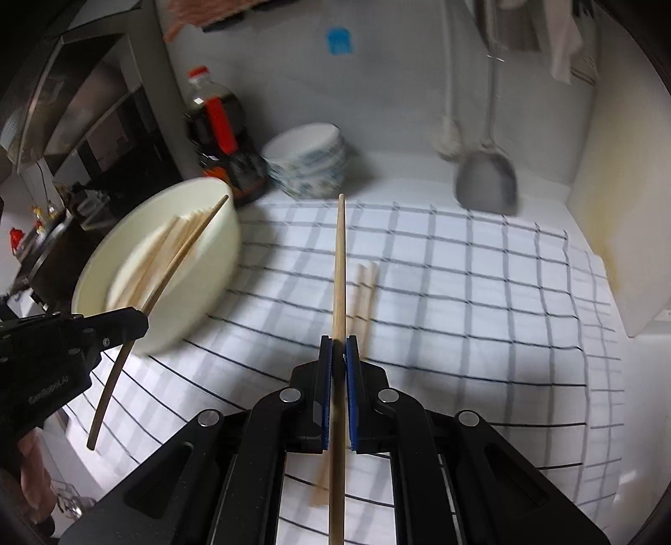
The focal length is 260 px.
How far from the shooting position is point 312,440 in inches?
2.54

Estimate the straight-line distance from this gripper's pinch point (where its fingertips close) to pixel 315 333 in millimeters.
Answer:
114

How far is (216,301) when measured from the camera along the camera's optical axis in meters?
0.28

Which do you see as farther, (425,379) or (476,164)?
(476,164)

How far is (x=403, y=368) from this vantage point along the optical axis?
0.675ft

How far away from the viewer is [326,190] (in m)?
0.35

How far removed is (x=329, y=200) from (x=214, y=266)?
18.2cm

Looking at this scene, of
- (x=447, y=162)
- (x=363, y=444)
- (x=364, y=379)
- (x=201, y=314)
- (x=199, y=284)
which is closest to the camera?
(x=363, y=444)

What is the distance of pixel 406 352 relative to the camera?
21.4 cm

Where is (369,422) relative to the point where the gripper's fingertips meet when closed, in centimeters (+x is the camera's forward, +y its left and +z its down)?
(-5.8, -0.9, 0.5)

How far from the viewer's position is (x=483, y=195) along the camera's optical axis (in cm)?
28.6

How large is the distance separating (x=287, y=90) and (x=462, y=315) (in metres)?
0.41

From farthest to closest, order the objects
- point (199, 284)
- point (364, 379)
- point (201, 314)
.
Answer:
1. point (201, 314)
2. point (199, 284)
3. point (364, 379)

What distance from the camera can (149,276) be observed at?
30.0 centimetres

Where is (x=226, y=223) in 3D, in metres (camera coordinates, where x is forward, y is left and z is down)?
(0.259, 0.121, -0.069)

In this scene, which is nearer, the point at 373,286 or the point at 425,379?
the point at 425,379

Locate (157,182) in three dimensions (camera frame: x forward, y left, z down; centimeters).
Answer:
(42.7, 39.1, -22.4)

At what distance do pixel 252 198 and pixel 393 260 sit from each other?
27.2 centimetres

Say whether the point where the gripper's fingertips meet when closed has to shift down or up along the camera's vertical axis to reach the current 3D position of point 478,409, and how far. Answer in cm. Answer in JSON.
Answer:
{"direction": "down", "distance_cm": 6.4}

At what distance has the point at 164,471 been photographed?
0.04m

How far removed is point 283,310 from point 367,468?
0.17 m

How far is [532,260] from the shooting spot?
240mm

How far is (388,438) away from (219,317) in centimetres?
25.0

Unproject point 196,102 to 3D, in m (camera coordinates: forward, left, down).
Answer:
(0.277, 0.216, -0.281)

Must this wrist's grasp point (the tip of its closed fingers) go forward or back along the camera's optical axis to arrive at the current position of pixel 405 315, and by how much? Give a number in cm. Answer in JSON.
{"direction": "forward", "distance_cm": 10.8}

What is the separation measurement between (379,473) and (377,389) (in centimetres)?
12.5
